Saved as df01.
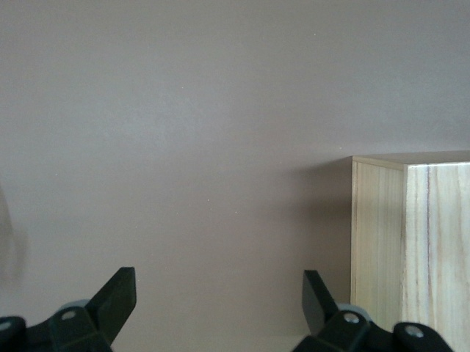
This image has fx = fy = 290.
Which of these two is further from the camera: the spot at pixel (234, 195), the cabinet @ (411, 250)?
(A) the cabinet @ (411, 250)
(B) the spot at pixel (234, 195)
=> (B)
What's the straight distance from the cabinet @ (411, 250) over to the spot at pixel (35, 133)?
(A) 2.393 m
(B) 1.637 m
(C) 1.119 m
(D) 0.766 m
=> (D)
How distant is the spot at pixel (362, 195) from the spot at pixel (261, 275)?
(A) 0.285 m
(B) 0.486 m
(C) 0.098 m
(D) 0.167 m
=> (A)
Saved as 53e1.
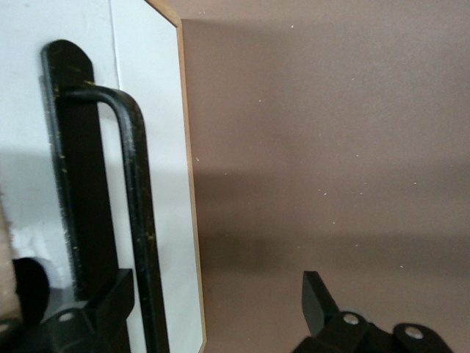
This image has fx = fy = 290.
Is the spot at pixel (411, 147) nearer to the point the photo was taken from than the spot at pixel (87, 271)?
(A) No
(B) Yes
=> (A)
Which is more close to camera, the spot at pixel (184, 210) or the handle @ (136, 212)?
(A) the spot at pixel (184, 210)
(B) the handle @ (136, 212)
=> (B)
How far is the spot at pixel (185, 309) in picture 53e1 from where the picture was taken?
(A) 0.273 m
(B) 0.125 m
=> (A)
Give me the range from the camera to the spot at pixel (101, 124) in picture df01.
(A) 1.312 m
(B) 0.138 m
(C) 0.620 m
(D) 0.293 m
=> (C)
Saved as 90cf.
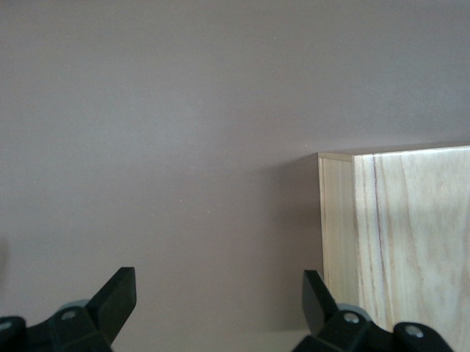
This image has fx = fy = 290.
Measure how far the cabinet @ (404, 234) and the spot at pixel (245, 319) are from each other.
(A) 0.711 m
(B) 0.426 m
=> (B)
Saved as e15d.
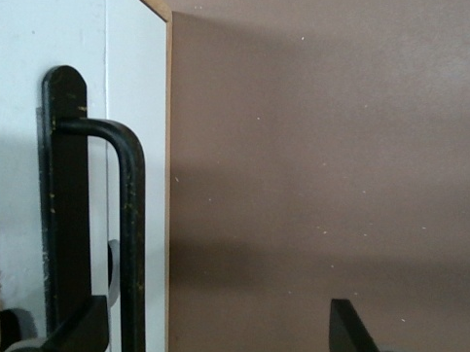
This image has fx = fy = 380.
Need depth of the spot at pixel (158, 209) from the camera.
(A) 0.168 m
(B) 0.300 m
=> (B)
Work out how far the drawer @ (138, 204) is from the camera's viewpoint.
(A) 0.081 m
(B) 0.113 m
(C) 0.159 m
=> (C)
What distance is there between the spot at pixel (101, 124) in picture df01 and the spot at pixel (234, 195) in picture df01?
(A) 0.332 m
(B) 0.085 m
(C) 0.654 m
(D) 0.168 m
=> (A)
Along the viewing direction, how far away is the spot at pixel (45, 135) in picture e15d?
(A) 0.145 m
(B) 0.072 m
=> (A)
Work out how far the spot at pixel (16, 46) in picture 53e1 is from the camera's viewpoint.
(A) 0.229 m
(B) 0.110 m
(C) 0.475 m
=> (B)
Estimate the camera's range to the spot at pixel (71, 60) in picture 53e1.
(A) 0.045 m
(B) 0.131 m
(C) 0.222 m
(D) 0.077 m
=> (B)
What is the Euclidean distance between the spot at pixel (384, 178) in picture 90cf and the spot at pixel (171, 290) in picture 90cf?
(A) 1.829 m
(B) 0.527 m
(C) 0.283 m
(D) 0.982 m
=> (B)
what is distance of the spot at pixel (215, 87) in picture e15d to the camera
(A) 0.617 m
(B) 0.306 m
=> (B)
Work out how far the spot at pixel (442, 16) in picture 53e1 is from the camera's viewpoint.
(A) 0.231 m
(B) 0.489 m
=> (A)
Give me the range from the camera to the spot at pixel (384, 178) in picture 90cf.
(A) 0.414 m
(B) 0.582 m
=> (A)
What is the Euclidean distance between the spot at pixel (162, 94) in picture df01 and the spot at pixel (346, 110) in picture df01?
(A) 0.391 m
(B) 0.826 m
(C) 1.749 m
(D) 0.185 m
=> (A)
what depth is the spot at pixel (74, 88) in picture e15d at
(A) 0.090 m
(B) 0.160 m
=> (B)
